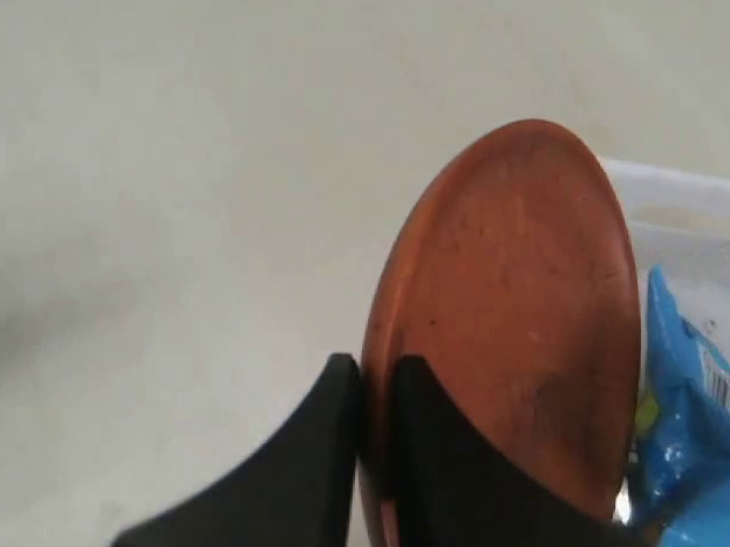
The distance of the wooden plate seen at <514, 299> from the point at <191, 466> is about 204 mm.
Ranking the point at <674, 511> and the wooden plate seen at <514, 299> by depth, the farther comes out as the point at <674, 511>.
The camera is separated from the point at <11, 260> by 326 mm.
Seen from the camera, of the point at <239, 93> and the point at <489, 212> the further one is the point at <239, 93>.
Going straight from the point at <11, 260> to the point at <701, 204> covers 394 mm.
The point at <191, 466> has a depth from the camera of 293 mm.
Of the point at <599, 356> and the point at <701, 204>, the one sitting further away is the point at <701, 204>.
